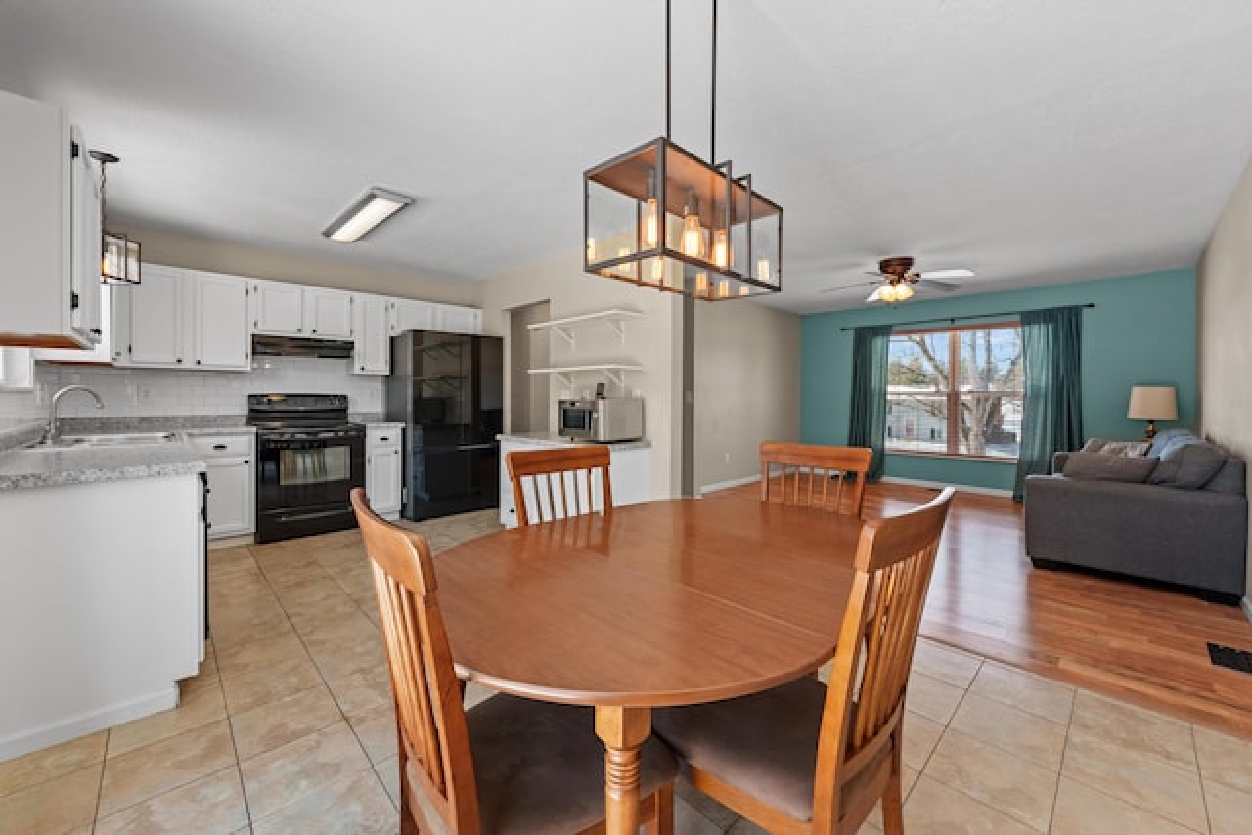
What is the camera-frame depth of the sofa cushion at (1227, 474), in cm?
309.4
